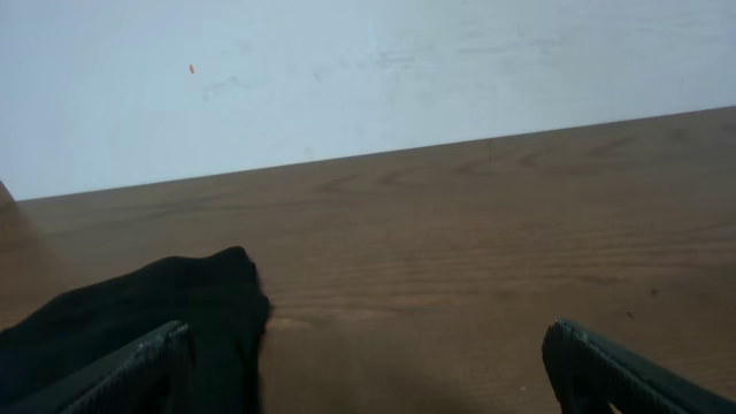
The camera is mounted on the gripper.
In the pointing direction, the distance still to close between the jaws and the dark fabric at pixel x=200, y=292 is 7.0 inches.
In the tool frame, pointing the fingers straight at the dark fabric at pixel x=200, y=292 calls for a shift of 5.6 inches left and 5.1 inches down.
